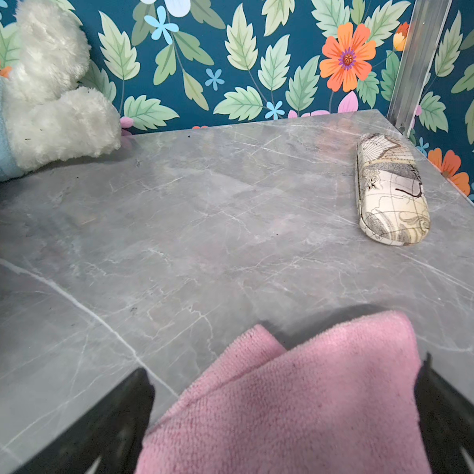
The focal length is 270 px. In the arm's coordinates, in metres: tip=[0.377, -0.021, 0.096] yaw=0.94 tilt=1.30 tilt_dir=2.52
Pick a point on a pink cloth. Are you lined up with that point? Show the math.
Pink cloth: pixel (314, 409)
Going straight down, the gripper lands at: (278, 425)
Error right in the image ~ 0.017 m
Error up in the image ~ 0.007 m
Image right, in the arm's axes = (cos(yaw), sin(yaw)) = (cos(0.94), sin(0.94)) = (0.590, 0.808)
Image up, in the arm's axes = (-sin(yaw), cos(yaw)) = (-0.808, 0.590)
Move = error right * image right + error up * image up = 0.017 * (0.590, 0.808) + 0.007 * (-0.808, 0.590) = (0.004, 0.018) m
New position = tip + move = (0.377, -0.021) + (0.004, 0.018) = (0.381, -0.003) m
Distance to move = sqrt(0.004**2 + 0.018**2) = 0.018 m
Lined up (within 0.02 m)? 0.018 < 0.02, so yes
